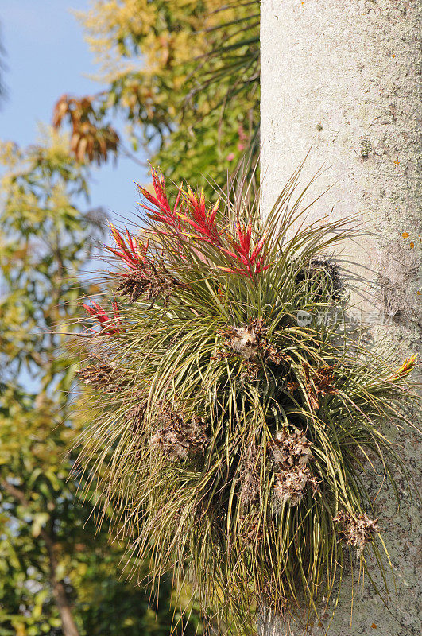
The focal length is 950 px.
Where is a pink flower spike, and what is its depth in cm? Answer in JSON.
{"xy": [105, 318], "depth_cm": 118.2}
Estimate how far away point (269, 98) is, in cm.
116.6
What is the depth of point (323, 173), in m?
1.09
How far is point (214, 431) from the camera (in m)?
1.02
